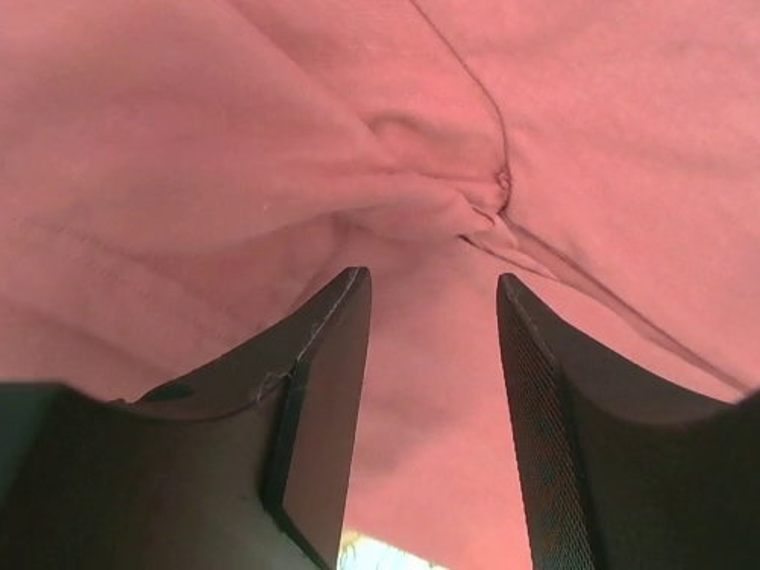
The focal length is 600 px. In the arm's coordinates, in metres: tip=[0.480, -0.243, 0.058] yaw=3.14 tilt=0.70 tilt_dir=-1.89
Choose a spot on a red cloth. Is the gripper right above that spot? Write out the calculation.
Red cloth: at (261, 68)
Going straight down, the gripper lands at: (400, 246)
Error right in the picture ≈ -0.038 m
Error up in the picture ≈ 0.053 m
Picture right, in the arm's axes = (cos(yaw), sin(yaw)) = (cos(3.14), sin(3.14)) = (-1.000, 0.002)
Picture up, in the arm's axes = (-sin(yaw), cos(yaw)) = (-0.002, -1.000)
Move = error right × picture right + error up × picture up = -0.038 × (-1.000, 0.002) + 0.053 × (-0.002, -1.000) = (0.038, -0.053) m
Target = tip + move = (0.480, -0.243) + (0.038, -0.053) = (0.518, -0.296) m
Distance to move = √(0.038² + (-0.053)²) = 0.065 m
Lined up (within 0.02 m)? 0.065 ≥ 0.02, so no
